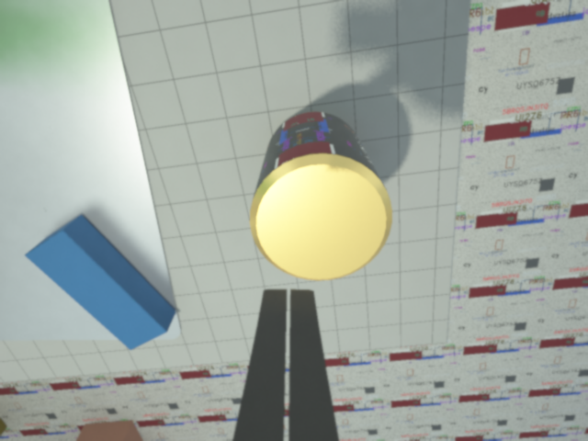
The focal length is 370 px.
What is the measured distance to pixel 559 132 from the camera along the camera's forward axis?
95.1 cm

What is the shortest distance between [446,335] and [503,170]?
2.634ft

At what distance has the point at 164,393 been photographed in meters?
1.45

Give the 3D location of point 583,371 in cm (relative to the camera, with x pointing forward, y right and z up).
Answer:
(135.4, 107.4, -56.0)

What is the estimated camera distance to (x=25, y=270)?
334mm

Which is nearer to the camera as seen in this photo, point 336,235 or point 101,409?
point 336,235

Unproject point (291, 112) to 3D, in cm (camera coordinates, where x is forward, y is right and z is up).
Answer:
(26.8, -0.2, 7.9)

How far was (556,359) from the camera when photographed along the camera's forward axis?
1.33m

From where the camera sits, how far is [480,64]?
0.88 m

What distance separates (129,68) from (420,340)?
35.2cm

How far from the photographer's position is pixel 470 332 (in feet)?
4.18

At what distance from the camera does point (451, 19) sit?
23.9cm

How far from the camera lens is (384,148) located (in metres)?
0.28

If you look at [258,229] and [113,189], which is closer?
[258,229]

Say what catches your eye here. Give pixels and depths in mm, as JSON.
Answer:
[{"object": "block", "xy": [103, 283], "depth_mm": 304}, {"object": "can", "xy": [319, 200], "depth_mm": 180}]

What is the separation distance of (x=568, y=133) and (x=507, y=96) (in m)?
0.20

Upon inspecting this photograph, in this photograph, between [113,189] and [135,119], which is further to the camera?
[113,189]

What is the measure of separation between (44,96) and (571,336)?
5.282ft
